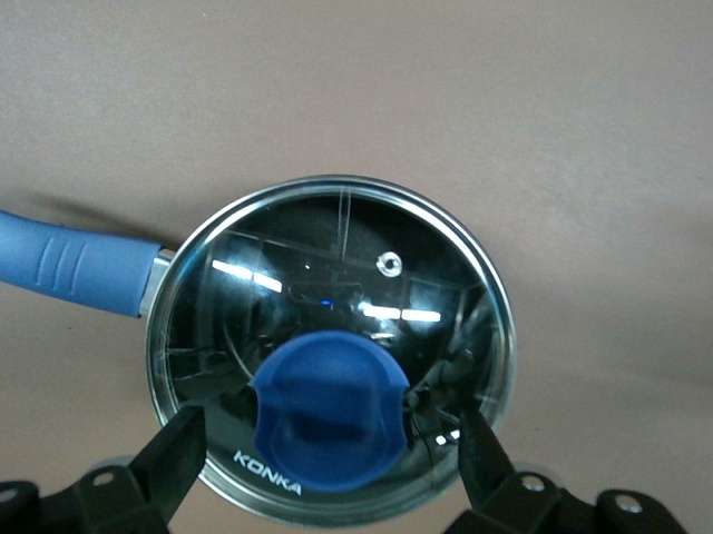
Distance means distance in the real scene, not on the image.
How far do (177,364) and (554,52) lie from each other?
27.7 cm

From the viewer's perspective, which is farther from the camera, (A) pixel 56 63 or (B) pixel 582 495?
(B) pixel 582 495

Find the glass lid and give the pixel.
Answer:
(334, 278)

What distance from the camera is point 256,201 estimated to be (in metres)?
0.183

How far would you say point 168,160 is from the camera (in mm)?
264

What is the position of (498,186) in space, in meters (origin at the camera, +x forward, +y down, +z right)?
(0.274, -0.054, 0.088)

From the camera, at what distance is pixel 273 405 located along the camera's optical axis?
0.157 metres

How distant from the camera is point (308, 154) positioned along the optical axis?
0.873ft

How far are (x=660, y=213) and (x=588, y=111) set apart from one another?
0.083 meters

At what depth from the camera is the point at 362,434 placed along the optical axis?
0.159 m

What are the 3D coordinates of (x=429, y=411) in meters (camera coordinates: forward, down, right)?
(0.195, 0.063, 0.031)

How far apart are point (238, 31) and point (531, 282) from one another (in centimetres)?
24.0

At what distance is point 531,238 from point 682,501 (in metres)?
0.232

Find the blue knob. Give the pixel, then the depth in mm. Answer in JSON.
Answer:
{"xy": [328, 412], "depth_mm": 158}

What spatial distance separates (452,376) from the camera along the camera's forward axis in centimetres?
19.4

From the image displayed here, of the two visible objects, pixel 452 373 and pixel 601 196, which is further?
pixel 601 196

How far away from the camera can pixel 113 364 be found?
0.283 m

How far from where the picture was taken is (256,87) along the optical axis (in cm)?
25.9
